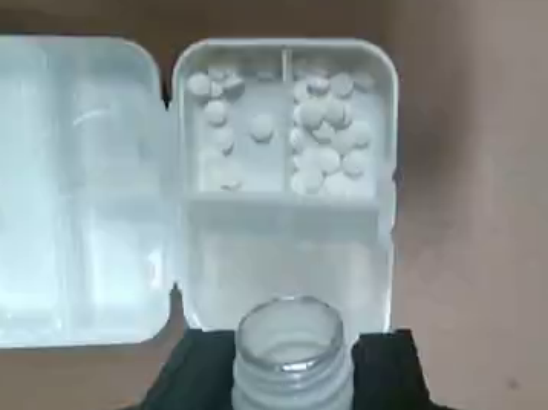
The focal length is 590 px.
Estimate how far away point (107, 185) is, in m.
0.207
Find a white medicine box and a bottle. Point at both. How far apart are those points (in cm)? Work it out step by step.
White medicine box: pixel (80, 198), depth ≈ 20.8 cm
Bottle: pixel (294, 384), depth ≈ 11.7 cm
Difference across the image ≈ 8.8 cm
Depth difference = 20.8 - 11.7 = 9.1 cm
Distance = sqrt(difference across the image^2 + depth difference^2) = sqrt(8.8^2 + 9.1^2) = 12.7 cm
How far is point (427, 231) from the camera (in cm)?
22.2
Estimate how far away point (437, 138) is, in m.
0.213
